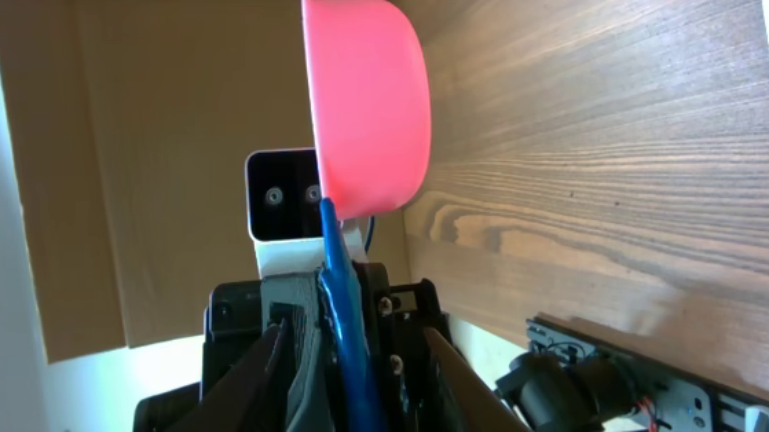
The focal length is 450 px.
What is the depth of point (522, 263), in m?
0.655
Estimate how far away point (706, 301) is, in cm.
41.7
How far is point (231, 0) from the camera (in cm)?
91.0
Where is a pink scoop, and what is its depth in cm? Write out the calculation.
Position in the image: (365, 62)
Edges: (311, 109), (427, 97)
Apparent span = sqrt((427 - 311)^2 + (109 - 97)^2) = 117 px
Physical span: about 3.5 cm
Depth = focal length * physical span / apparent span = 450 * 3.5 / 117 = 13.5 cm
